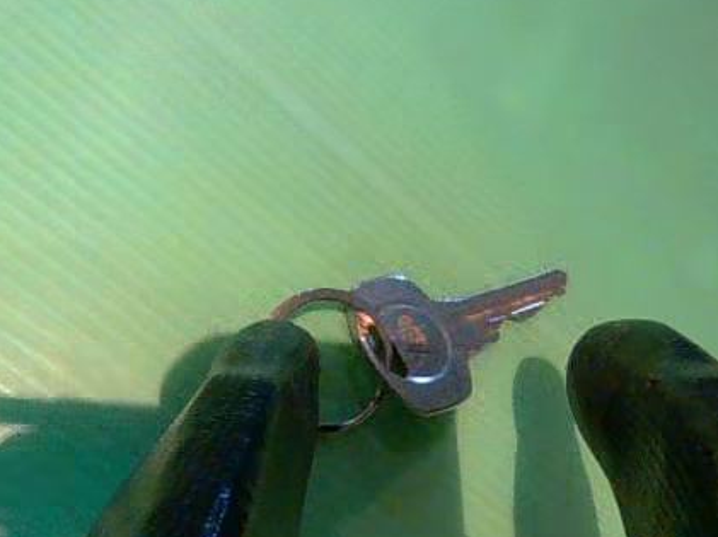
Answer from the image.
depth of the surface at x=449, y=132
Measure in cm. That's 13.9 cm.
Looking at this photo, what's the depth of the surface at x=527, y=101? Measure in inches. It's 5.9 in away.
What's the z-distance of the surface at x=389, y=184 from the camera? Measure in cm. Around 12.9 cm.
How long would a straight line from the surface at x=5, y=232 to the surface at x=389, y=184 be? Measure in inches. About 2.5 in, straight-line.
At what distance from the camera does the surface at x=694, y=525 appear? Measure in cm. 6.6 cm or so.
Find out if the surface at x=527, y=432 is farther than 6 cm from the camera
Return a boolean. True
